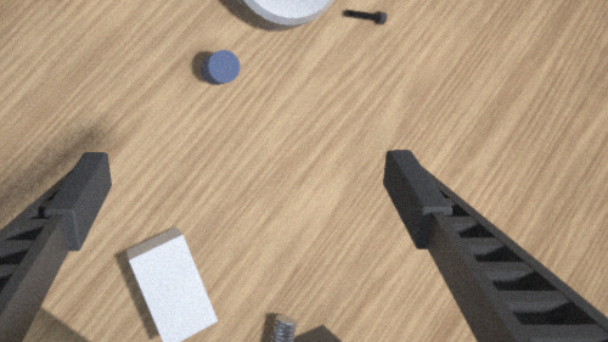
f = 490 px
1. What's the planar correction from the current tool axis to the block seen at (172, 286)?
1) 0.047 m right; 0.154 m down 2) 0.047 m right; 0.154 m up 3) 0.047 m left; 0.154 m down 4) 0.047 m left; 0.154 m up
3) 0.047 m left; 0.154 m down
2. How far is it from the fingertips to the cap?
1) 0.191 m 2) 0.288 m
1) 0.191 m
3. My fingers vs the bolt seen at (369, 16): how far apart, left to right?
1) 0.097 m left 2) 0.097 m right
2) 0.097 m right
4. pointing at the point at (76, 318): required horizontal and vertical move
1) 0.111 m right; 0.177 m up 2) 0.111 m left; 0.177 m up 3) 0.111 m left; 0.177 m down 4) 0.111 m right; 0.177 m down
3) 0.111 m left; 0.177 m down
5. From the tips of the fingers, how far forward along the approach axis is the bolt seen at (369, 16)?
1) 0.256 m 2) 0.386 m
1) 0.256 m
